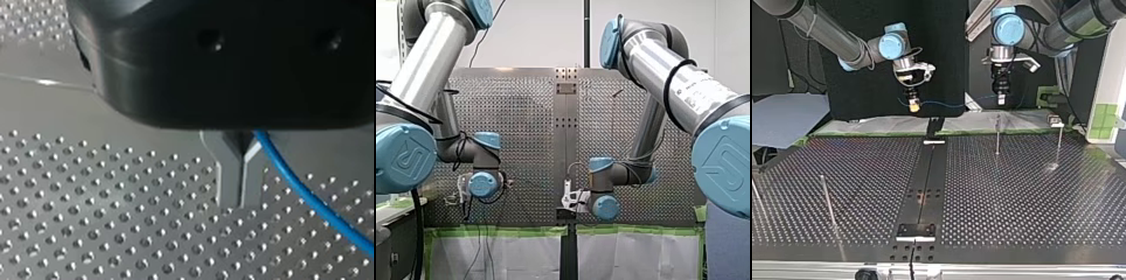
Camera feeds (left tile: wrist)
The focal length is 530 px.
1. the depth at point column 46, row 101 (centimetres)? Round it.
49cm
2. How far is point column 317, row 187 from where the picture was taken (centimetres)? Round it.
45cm
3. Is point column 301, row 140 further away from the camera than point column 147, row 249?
yes
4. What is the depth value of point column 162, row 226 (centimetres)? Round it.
41cm
